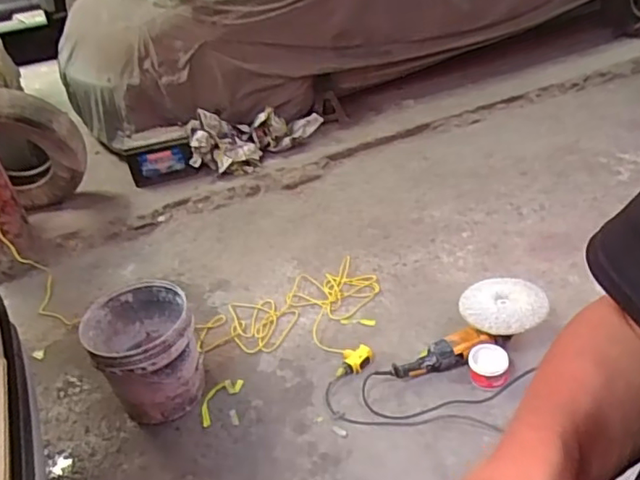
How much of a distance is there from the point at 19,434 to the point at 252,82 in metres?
1.900

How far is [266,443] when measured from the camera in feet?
5.113

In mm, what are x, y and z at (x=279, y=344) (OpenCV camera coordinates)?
(-127, 331, 1833)

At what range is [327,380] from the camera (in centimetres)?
169.2

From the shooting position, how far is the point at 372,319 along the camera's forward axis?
1.873 metres

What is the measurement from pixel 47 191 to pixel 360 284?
4.350 ft

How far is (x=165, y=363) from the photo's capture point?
152.5cm

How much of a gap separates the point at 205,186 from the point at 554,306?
1475 mm

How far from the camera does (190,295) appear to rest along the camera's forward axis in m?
2.062

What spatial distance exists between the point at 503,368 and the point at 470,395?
0.116 meters

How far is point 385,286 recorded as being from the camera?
202.9cm

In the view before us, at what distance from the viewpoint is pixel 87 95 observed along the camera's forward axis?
2.644 meters

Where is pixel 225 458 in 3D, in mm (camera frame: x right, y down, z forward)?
(-250, 579, 1533)

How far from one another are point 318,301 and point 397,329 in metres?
0.305

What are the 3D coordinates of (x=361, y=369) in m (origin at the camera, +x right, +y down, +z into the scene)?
(0.122, 0.380, 1.695)

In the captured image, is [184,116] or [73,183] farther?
[184,116]

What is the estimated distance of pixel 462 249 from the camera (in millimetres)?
2127

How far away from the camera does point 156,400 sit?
1590 mm

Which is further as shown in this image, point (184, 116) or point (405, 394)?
point (184, 116)

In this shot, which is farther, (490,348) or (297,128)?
(297,128)

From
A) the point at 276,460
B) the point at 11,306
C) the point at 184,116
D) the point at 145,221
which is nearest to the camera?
the point at 276,460

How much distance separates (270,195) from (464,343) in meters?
1.175

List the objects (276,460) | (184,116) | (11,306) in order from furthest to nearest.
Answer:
(184,116)
(11,306)
(276,460)
